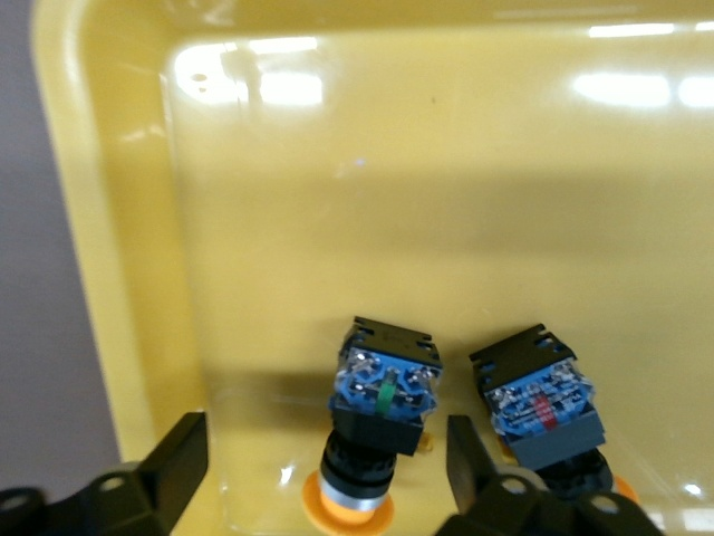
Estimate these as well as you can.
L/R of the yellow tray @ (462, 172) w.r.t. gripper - right
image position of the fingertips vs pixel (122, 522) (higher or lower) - higher
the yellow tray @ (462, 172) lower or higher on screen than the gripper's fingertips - higher
